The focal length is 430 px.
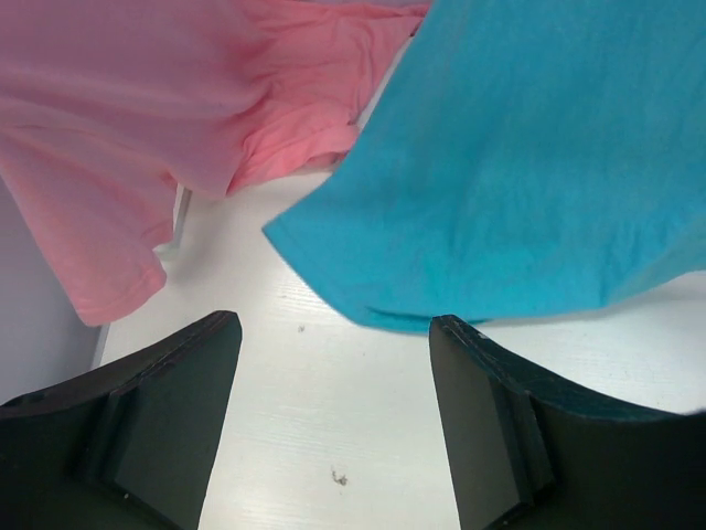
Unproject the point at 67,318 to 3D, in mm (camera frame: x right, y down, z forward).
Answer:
(-310, 52, 471)

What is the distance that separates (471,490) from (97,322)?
0.338 m

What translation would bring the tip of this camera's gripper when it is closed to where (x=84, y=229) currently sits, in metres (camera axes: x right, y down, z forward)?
(-0.179, -0.047, 0.149)

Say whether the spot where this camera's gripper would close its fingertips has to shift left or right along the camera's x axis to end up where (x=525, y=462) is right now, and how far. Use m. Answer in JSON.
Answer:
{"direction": "right", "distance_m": 0.035}

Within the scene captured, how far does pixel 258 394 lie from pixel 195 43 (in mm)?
358

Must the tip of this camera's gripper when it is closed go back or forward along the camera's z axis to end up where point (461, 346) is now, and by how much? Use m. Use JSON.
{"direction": "back", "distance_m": 0.040}

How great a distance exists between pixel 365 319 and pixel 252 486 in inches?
8.27

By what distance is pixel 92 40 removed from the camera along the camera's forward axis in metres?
0.267

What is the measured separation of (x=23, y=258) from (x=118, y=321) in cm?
12.2

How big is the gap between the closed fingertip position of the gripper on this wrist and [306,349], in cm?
33.9

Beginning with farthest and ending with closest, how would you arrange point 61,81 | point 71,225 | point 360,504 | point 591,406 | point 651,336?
point 651,336 > point 360,504 > point 71,225 > point 61,81 > point 591,406

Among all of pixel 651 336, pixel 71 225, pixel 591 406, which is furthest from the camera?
pixel 651 336

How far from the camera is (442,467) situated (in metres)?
0.441

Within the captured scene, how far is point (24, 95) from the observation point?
0.226 metres

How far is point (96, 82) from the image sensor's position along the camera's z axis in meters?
0.275

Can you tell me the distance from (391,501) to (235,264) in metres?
0.308

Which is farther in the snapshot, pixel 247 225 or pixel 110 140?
pixel 247 225

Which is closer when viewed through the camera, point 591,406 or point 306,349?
point 591,406

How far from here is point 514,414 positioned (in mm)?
75

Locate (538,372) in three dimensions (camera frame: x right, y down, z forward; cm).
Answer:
(4.0, 2.1, 9.1)

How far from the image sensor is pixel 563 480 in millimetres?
60

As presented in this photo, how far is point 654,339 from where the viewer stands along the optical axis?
466mm

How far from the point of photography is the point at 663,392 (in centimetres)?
45.1

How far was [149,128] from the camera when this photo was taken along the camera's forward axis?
341 millimetres

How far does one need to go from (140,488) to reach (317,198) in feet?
1.484

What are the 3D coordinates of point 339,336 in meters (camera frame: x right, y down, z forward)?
(-0.011, 0.072, 0.481)

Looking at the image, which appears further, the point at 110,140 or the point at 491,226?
the point at 491,226
